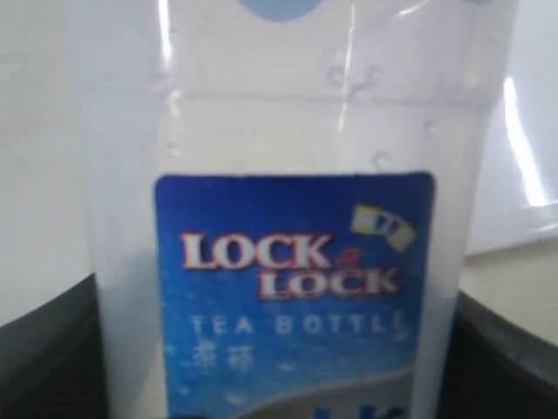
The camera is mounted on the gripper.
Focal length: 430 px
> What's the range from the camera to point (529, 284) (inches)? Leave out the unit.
8.3
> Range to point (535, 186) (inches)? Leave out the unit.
8.9
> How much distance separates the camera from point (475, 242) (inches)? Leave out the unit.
9.2
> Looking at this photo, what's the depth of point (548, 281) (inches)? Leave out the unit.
8.2
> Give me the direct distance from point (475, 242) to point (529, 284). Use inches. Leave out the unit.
1.3
